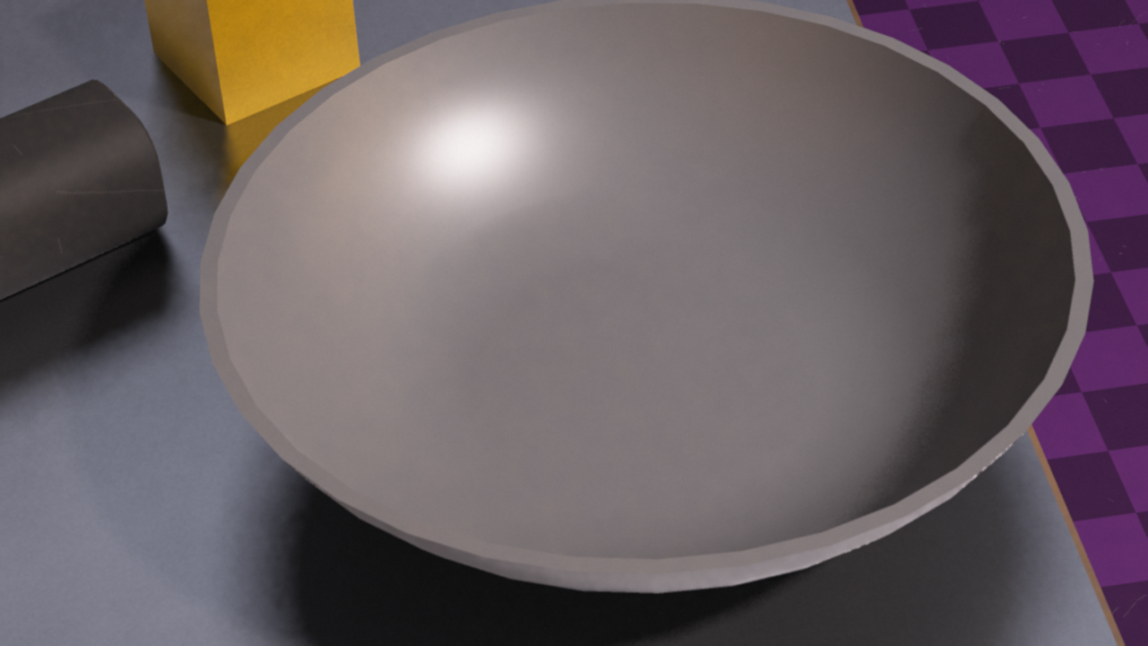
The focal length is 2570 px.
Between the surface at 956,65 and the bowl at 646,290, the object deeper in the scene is the surface at 956,65.
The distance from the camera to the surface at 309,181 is 47.2 cm.
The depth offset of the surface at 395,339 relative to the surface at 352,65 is -7.3 cm.
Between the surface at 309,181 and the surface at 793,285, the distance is 9.2 cm.
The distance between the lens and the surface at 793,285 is 47.9 cm.
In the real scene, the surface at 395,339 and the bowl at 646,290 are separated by 4.8 cm, point to point.
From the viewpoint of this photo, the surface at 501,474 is 44.4 cm away.
